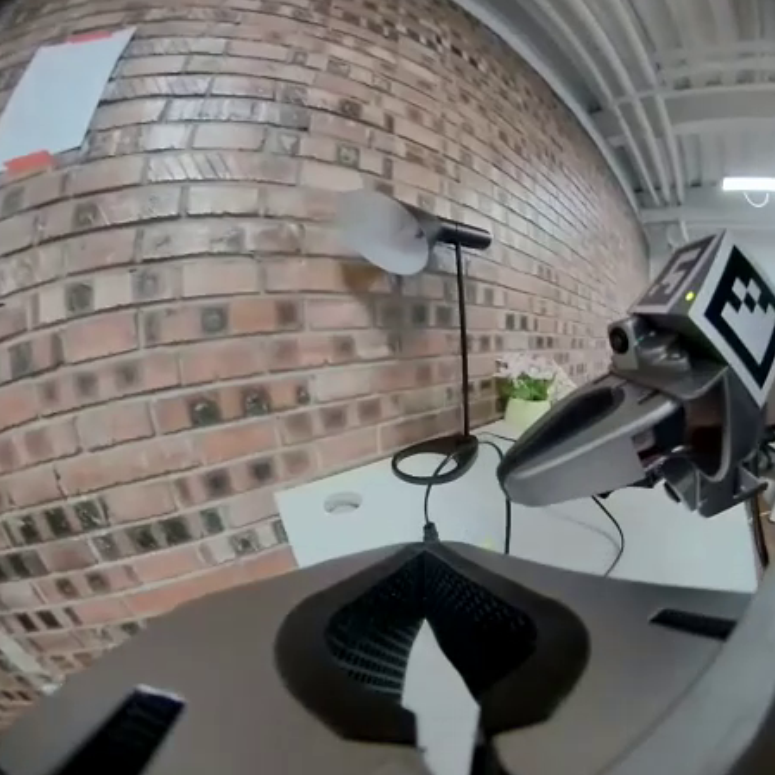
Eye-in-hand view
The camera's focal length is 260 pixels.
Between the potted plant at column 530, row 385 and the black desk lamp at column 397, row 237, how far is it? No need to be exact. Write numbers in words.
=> forty-seven centimetres
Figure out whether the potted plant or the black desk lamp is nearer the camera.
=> the black desk lamp
